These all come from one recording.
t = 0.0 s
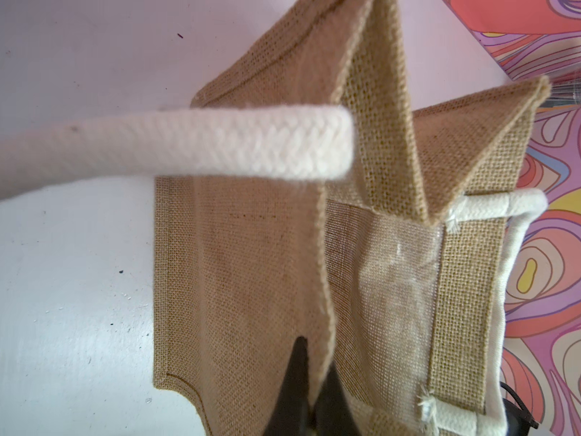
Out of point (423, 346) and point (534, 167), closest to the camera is point (423, 346).
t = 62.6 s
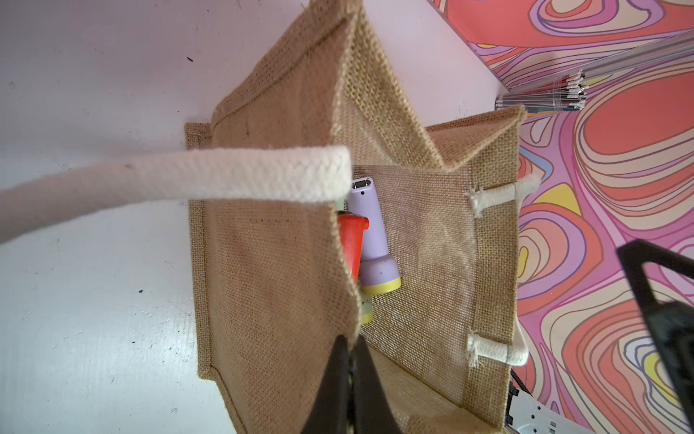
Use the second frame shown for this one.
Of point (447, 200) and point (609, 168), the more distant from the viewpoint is point (609, 168).
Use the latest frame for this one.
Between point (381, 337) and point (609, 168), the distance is 758 mm.
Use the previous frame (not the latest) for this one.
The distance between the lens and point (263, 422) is 115 mm.
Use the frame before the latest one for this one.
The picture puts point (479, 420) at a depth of 140 mm.
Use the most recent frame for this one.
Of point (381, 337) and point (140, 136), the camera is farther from point (381, 337).
